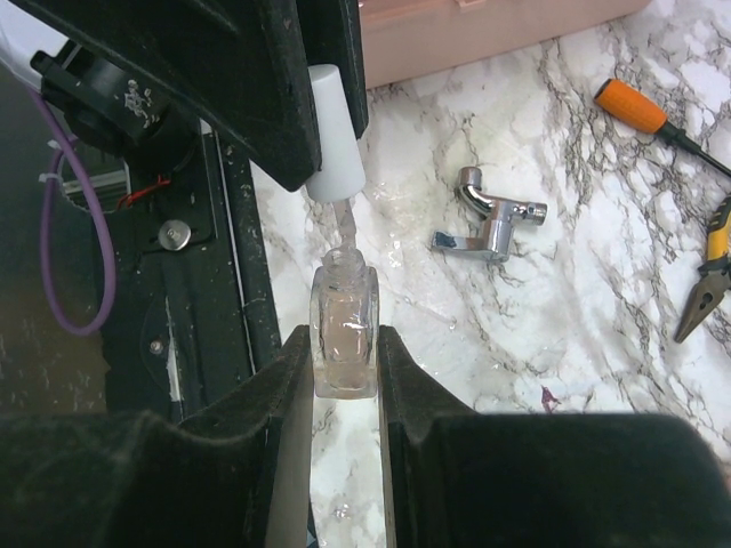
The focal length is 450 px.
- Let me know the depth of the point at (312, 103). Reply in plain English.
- 10.0 cm.
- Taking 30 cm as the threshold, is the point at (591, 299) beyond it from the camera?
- Yes
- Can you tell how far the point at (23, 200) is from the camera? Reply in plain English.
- About 42.1 cm.
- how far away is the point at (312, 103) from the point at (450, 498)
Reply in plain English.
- ~8.9 cm
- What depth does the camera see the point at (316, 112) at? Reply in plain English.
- Close to 10.4 cm.
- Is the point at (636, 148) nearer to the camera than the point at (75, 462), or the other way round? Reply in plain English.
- The point at (75, 462) is in front.
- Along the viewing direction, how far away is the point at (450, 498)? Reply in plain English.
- The depth is 3.1 cm.
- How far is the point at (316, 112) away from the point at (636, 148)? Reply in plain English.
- 42.2 cm or so.
